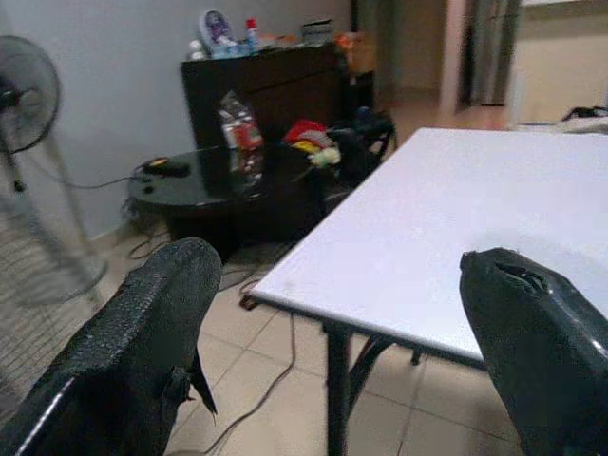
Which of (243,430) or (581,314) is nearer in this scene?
(581,314)

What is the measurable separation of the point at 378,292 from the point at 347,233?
0.122 meters

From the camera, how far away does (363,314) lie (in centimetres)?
34.2

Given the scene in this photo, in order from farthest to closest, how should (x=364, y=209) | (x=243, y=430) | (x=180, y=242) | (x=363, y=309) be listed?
(x=243, y=430) > (x=364, y=209) > (x=363, y=309) > (x=180, y=242)

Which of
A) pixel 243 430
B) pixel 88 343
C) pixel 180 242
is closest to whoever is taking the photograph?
pixel 88 343

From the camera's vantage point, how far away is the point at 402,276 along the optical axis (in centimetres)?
39.0

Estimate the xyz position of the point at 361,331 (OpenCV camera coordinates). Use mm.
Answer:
(47, 88, 336)

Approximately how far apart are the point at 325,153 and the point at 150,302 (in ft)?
4.313

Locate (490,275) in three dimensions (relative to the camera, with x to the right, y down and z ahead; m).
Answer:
(0.042, 0.010, 0.087)

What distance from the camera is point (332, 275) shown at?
0.400 meters

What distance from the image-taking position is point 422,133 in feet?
2.802

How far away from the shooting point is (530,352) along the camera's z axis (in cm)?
7.1

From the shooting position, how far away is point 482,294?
0.090 metres

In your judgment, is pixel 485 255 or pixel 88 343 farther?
pixel 485 255

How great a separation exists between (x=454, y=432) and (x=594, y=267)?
0.615 m

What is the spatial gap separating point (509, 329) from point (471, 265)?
0.075ft

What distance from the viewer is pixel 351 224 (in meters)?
0.497

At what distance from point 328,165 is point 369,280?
39.89 inches

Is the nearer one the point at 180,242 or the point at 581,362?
the point at 581,362

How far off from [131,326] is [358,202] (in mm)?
508

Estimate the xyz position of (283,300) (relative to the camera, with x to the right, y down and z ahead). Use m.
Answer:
(-0.023, 0.067, 0.372)

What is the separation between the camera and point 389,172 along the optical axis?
2.170ft

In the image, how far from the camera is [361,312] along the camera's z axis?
0.345m
